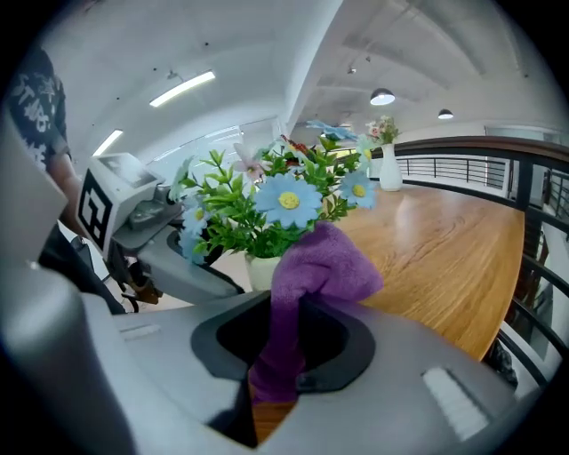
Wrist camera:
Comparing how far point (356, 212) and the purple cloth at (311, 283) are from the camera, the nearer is the purple cloth at (311, 283).
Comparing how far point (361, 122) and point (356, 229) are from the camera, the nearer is point (356, 229).
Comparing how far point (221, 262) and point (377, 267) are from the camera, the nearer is point (377, 267).
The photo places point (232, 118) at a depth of 255.2 cm.
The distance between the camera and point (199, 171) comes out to 284.3 cm.
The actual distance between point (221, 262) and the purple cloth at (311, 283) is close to 26.1 cm.
